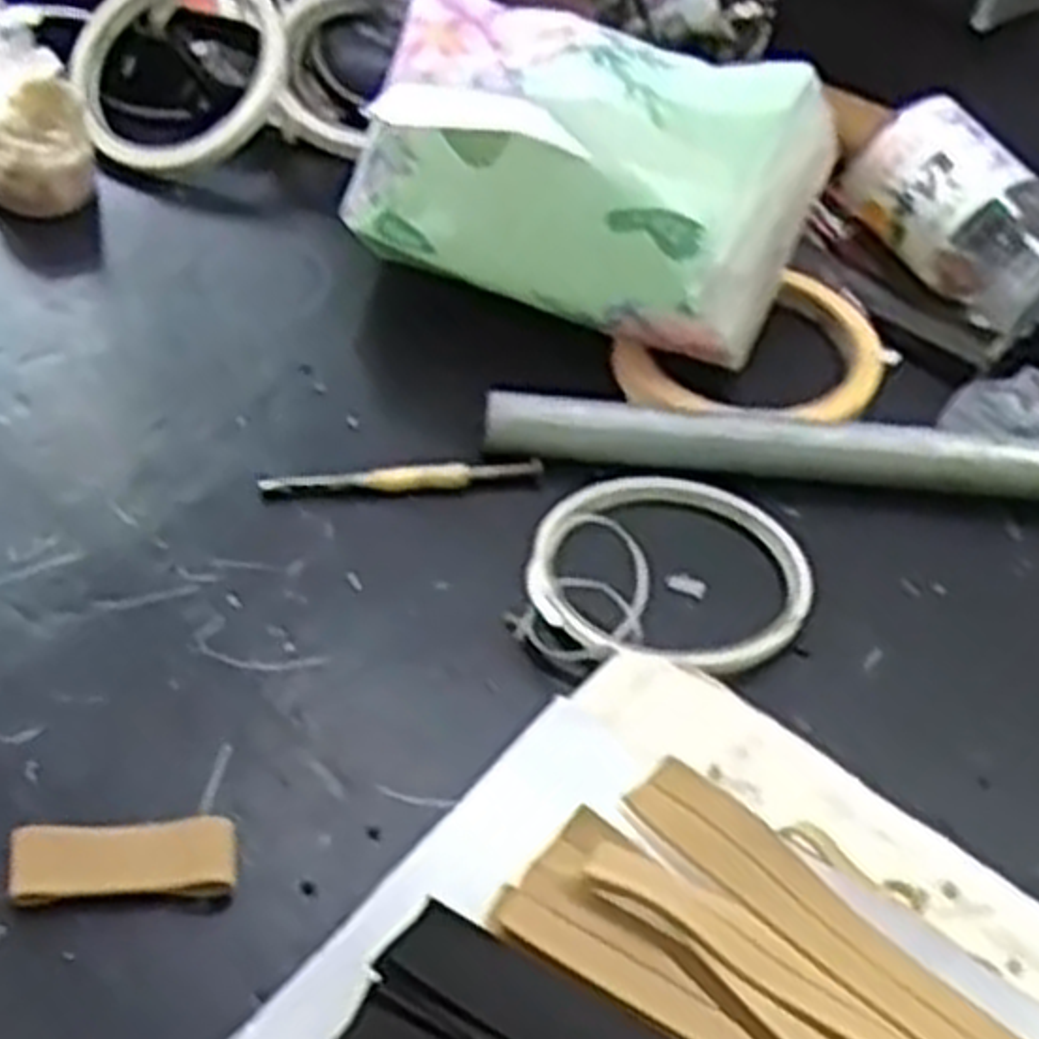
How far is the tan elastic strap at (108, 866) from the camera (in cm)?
39.4
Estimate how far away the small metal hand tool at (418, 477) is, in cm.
49.0
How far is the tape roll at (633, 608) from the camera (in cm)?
46.0
